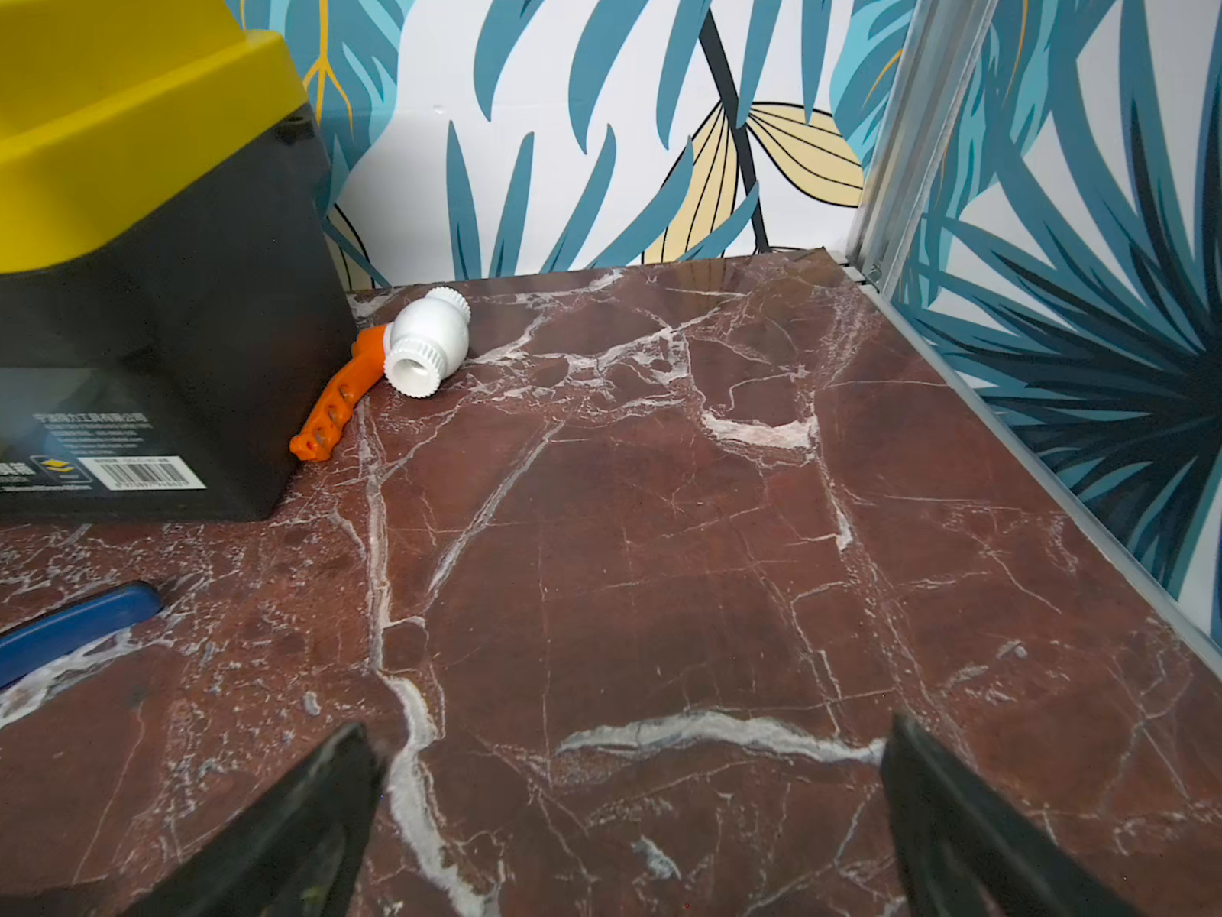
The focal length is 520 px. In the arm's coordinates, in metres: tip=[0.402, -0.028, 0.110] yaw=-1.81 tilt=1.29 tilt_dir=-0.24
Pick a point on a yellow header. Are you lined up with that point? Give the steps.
Yellow header: pixel (79, 103)
Going straight down, the gripper lands at: (626, 870)
Error right in the image ≈ -0.165 m
Error up in the image ≈ 0.141 m
Image right, in the arm's axes = (cos(yaw), sin(yaw)) = (cos(-1.81), sin(-1.81)) = (-0.237, -0.972)
Image up, in the arm's axes = (-sin(yaw), cos(yaw)) = (0.972, -0.237)
Move = error right · image right + error up · image up = -0.165 · (-0.237, -0.972) + 0.141 · (0.972, -0.237) = (0.176, 0.127) m
New position = tip + move = (0.402, -0.028) + (0.176, 0.127) = (0.578, 0.099) m
Length of the move = √(0.176² + 0.127²) = 0.217 m
Lined up (within 0.02 m)? 0.217 ≥ 0.02, so no
